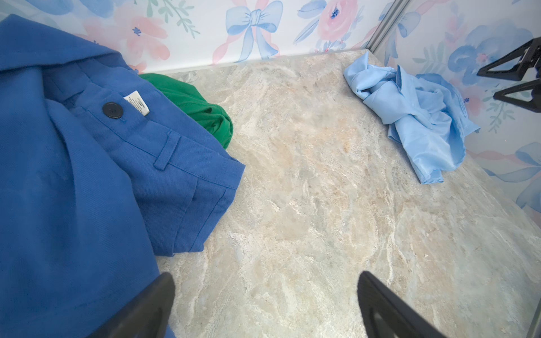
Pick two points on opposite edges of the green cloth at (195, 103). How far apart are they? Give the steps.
Actual span: about 14.8 cm
Opposite edges: (160, 74), (232, 135)
Apparent span = sqrt((232 - 160)^2 + (135 - 74)^2) = 94 px
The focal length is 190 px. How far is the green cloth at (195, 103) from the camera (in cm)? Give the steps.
Distance from the camera = focal length * actual span / apparent span = 190 * 14.8 / 94 = 29.9 cm
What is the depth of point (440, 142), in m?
0.449
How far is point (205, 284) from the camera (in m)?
0.244
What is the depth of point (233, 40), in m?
0.438
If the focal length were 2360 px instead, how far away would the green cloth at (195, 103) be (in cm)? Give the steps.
Distance from the camera = focal length * actual span / apparent span = 2360 * 14.8 / 94 = 371.6 cm
